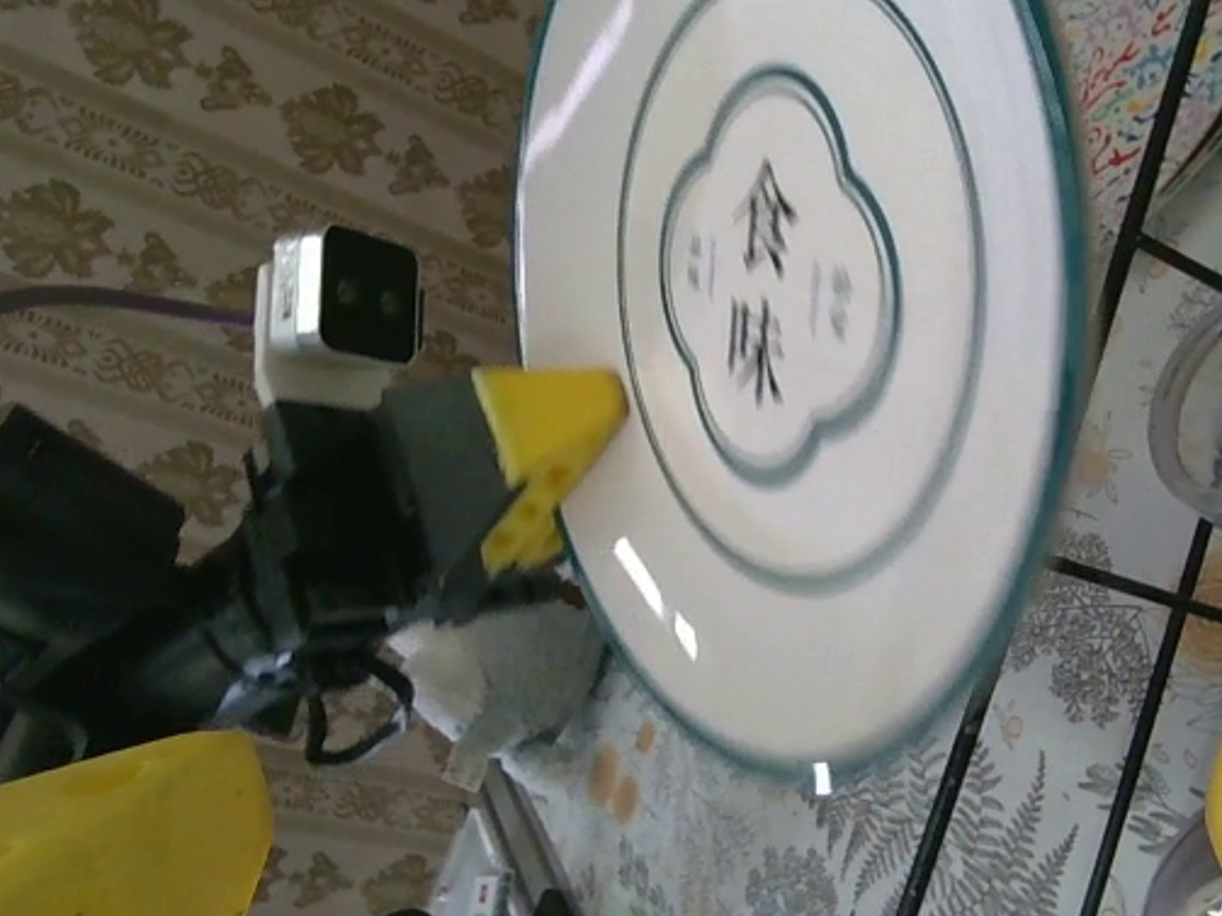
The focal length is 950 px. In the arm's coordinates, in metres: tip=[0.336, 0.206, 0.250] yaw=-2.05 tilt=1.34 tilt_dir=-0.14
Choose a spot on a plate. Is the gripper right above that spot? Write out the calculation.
Plate: at (802, 215)
Spot straight below the gripper: right of the picture
Gap right in the picture ~ -0.011 m
Gap up in the picture ~ 0.121 m
Picture right, in the arm's axes = (cos(yaw), sin(yaw)) = (cos(-2.05), sin(-2.05)) = (-0.461, -0.887)
Picture up, in the arm's axes = (-sin(yaw), cos(yaw)) = (0.887, -0.461)
Move = gap right * picture right + gap up * picture up = -0.011 * (-0.461, -0.887) + 0.121 * (0.887, -0.461) = (0.112, -0.046) m
Target = tip + move = (0.336, 0.206) + (0.112, -0.046) = (0.448, 0.160) m
Length of the move = sqrt(0.112**2 + (-0.046)**2) = 0.121 m
Lined up (within 0.02 m)? 0.121 >= 0.02, so no
